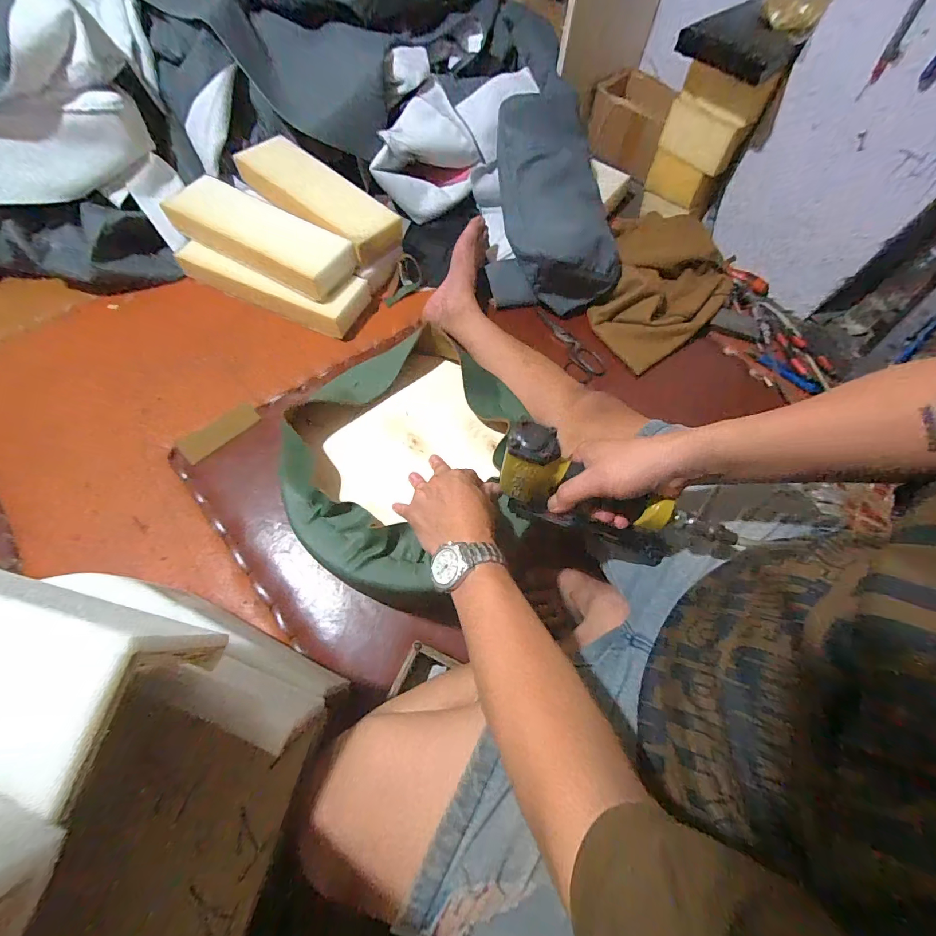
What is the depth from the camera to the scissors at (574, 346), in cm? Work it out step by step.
Edge pixels: (536, 312), (605, 371)
True size parallel to the image plane ~ 18.8 cm
Apparent size = sqrt((605 - 536)**2 + (371 - 312)**2) = 91 px
Focal length ~ 410 px
Distance from the camera = focal length * true size / apparent size = 410 * 18.8 / 91 = 84.7 cm
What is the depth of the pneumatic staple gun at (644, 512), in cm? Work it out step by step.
Edge pixels: (508, 428), (729, 554)
True size parallel to the image plane ~ 27.0 cm
Apparent size = sqrt((729 - 508)**2 + (554 - 428)**2) = 254 px
Distance from the camera = focal length * true size / apparent size = 410 * 27.0 / 254 = 43.6 cm
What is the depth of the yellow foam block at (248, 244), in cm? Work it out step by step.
Edge pixels: (177, 193), (348, 279)
True size parallel to the image plane ~ 37.1 cm
Apparent size = sqrt((348 - 177)**2 + (279 - 193)**2) = 191 px
Distance from the camera = focal length * true size / apparent size = 410 * 37.1 / 191 = 79.6 cm
